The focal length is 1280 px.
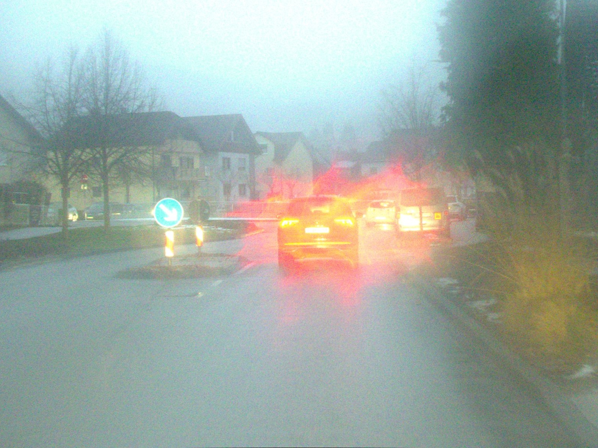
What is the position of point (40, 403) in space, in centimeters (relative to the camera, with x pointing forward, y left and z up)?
(983, 198, -137)

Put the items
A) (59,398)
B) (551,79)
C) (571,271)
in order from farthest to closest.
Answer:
(551,79) → (571,271) → (59,398)

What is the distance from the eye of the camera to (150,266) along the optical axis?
26.1m

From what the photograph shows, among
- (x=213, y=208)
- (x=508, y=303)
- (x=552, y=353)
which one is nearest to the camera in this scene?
(x=552, y=353)

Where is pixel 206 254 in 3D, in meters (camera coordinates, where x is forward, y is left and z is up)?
(32.47, 2.34, -0.78)

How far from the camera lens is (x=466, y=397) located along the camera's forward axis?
32.0 feet

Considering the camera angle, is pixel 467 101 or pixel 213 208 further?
pixel 467 101

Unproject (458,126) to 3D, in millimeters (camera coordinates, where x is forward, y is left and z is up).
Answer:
(39177, -4869, 2979)

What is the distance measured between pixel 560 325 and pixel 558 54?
27.1 m

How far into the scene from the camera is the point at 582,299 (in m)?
12.6

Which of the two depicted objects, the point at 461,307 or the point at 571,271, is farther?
the point at 461,307

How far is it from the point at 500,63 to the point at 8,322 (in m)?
23.7

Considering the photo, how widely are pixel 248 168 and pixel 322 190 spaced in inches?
88.6

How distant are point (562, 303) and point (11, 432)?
6095 millimetres

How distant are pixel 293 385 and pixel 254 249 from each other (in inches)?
852

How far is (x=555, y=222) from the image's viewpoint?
12.7m

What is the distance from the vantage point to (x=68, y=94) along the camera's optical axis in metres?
47.8

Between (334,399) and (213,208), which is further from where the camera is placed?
(213,208)

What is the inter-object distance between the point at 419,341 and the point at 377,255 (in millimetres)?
13812

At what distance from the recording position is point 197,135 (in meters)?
26.0

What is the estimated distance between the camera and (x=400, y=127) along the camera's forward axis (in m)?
40.4

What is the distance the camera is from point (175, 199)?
2607cm

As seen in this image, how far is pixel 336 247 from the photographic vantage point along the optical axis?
2757cm
